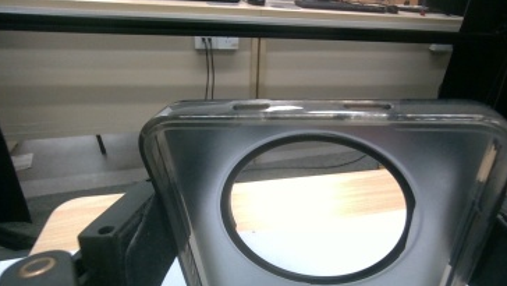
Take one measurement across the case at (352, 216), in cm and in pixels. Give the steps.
Real span ≈ 7.5 cm
Opposite edges: (169, 216), (490, 216)
Apparent span = 490 - 169 = 321 px
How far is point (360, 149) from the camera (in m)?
0.07
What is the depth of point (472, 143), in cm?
6.2
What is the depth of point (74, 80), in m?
1.10
